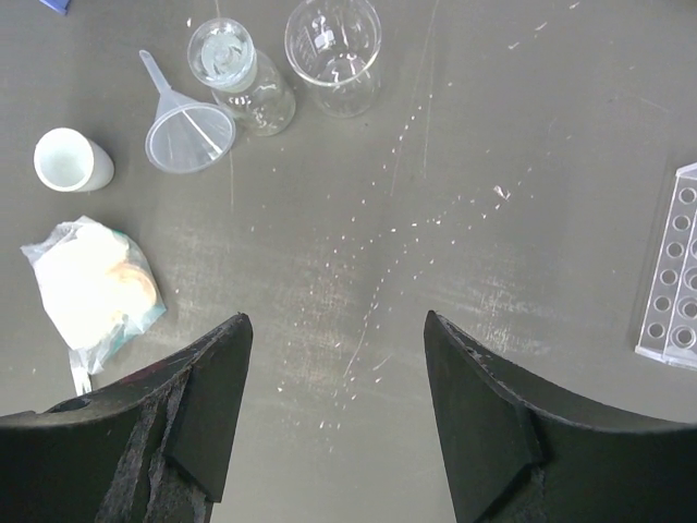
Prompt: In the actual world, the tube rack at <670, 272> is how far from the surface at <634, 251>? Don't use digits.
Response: twenty-eight millimetres

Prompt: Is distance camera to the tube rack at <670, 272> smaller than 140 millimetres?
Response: no

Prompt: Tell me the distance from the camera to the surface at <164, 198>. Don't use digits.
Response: three hundred thirty-five millimetres

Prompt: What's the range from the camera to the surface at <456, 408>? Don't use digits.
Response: one hundred nine millimetres

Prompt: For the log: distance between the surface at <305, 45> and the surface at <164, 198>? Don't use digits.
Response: one hundred fifty-eight millimetres

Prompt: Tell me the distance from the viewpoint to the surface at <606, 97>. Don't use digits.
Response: three hundred millimetres

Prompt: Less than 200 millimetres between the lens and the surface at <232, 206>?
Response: no

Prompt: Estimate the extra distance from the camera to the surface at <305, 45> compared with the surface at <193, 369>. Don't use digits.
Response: two hundred five millimetres

